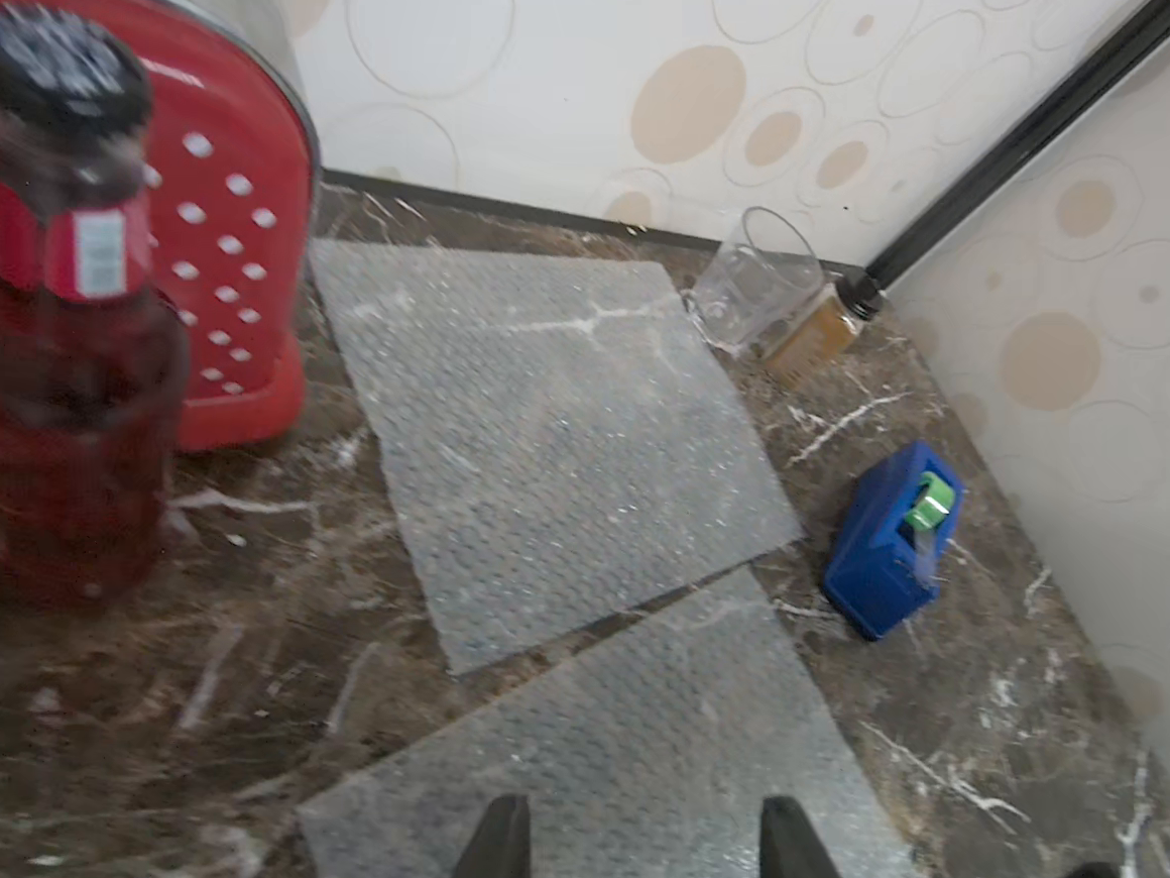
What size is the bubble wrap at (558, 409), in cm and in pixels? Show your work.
True span: about 25.3 cm
Opposite edges: (503, 254), (628, 607)
Span in the image = sqrt((628 - 503)^2 + (607 - 254)^2) = 374 px
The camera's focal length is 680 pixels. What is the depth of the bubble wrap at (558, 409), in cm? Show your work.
Depth = focal length * true span / span in the image = 680 * 25.3 / 374 = 46.0 cm
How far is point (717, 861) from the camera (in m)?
0.357
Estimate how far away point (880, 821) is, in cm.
43.0
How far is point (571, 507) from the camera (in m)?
0.417
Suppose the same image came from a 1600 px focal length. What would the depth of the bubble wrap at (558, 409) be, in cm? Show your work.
Depth = focal length * true span / span in the image = 1600 * 25.3 / 374 = 108.2 cm
